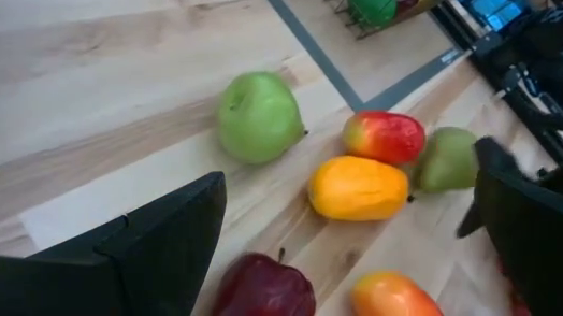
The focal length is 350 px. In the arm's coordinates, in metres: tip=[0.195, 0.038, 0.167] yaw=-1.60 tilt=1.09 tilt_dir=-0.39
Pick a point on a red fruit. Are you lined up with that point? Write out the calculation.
Red fruit: at (384, 134)
Going straight down, the gripper lands at: (180, 287)
Error right in the image ≈ 0.152 m
Error up in the image ≈ 0.150 m
Image right, in the arm's axes = (cos(yaw), sin(yaw)) = (cos(-1.60), sin(-1.60)) = (-0.029, -1.000)
Image up, in the arm's axes = (-sin(yaw), cos(yaw)) = (1.000, -0.029)
Move = error right × image right + error up × image up = 0.152 × (-0.029, -1.000) + 0.150 × (1.000, -0.029) = (0.146, -0.156) m
Target = tip + move = (0.195, 0.038) + (0.146, -0.156) = (0.341, -0.118) m
Distance to move = √(0.146² + (-0.156)²) = 0.214 m
Lined up (within 0.02 m)? 0.214 ≥ 0.02, so no
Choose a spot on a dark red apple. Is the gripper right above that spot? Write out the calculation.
Dark red apple: at (266, 289)
Going straight down, the gripper lands at: (180, 287)
Error right in the image ≈ 0.035 m
Error up in the image ≈ -0.007 m
Image right, in the arm's axes = (cos(yaw), sin(yaw)) = (cos(-1.60), sin(-1.60)) = (-0.029, -1.000)
Image up, in the arm's axes = (-sin(yaw), cos(yaw)) = (1.000, -0.029)
Move = error right × image right + error up × image up = 0.035 × (-0.029, -1.000) + (-0.007) × (1.000, -0.029) = (-0.008, -0.035) m
Target = tip + move = (0.195, 0.038) + (-0.008, -0.035) = (0.187, 0.003) m
Distance to move = √((-0.008)² + (-0.035)²) = 0.036 m
Lined up (within 0.02 m)? 0.036 ≥ 0.02, so no
